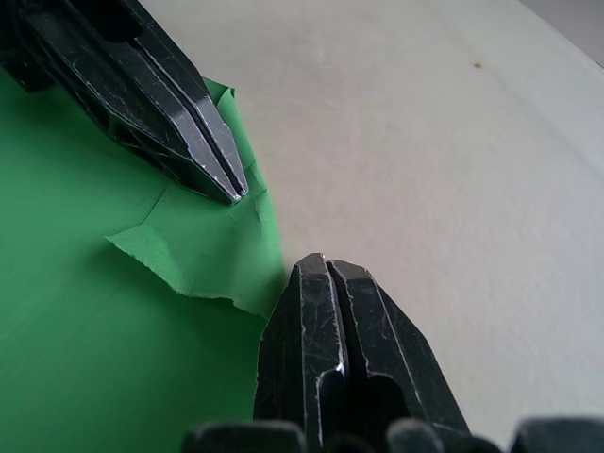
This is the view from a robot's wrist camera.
Prompt: Let me know the depth of the spot at pixel <336, 233>. Answer in mm. A rough figure will do. Digits only.
Response: 115

Prompt: Check which of the spot at pixel <496, 125> and the spot at pixel <210, 370> is farther from the camera.
Response: spot at pixel <496, 125>

Prompt: Report the depth value at the spot at pixel <195, 226>. Answer in mm. A rough figure will do. Digits only.
Response: 106

Prompt: Guess how far the spot at pixel <503, 297> is from the lens. Answer in mm. A rough figure will do. Digits only.
Response: 112

Prompt: Which of these is closer to the viewer: the spot at pixel <330, 338> or the spot at pixel <136, 220>?
Response: spot at pixel <330, 338>

